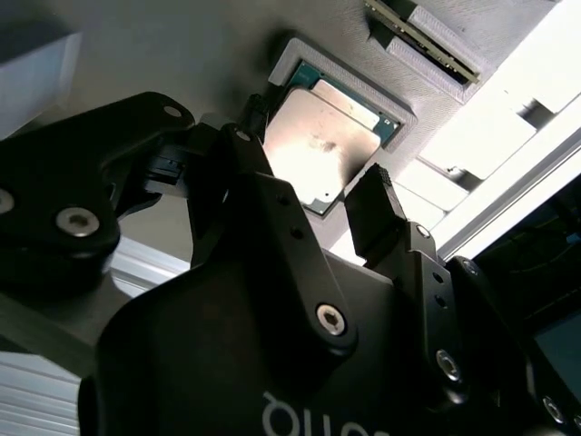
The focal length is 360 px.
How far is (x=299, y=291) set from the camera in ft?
0.227

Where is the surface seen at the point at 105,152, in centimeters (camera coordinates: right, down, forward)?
(-4.2, -1.5, 8.2)

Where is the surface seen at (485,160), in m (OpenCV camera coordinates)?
(0.094, -0.027, 0.171)

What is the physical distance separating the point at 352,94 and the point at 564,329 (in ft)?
4.012

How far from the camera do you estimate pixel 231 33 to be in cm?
13.1

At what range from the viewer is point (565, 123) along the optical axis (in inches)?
6.24

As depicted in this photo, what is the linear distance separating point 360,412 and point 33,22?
162mm

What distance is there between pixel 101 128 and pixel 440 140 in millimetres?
141

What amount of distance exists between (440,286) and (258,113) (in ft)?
0.277

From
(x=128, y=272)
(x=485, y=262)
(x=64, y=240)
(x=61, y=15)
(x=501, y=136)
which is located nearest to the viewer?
(x=64, y=240)

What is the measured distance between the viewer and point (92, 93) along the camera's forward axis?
0.477 feet

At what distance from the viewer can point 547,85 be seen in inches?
5.85

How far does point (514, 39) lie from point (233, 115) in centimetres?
11.0

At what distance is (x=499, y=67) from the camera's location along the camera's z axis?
0.475 ft

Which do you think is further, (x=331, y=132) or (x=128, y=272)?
(x=128, y=272)

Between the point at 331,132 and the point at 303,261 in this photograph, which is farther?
the point at 331,132

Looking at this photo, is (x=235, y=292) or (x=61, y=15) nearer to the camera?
(x=235, y=292)

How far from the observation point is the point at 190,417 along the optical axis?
2.04 inches

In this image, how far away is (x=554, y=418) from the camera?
80mm

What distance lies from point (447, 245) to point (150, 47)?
0.177 m

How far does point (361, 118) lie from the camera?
0.137m

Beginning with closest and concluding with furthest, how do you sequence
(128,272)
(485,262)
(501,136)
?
(501,136) < (128,272) < (485,262)

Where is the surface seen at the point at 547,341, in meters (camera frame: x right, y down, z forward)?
(0.764, 0.366, 1.047)
